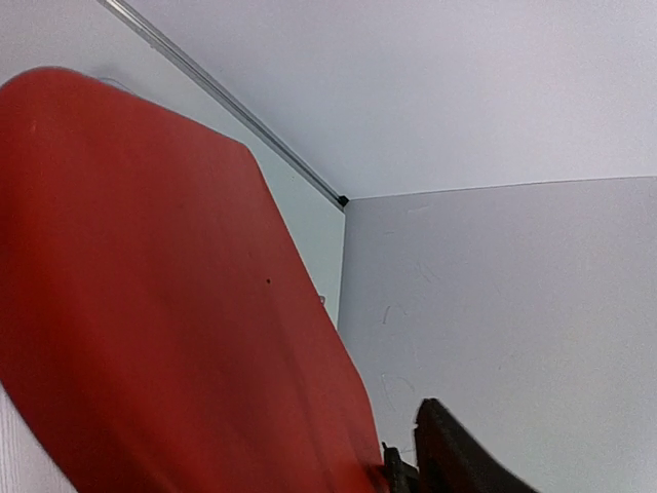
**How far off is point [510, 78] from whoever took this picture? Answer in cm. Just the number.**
43.0

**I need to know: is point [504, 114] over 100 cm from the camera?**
no

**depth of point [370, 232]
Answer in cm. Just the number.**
90.4

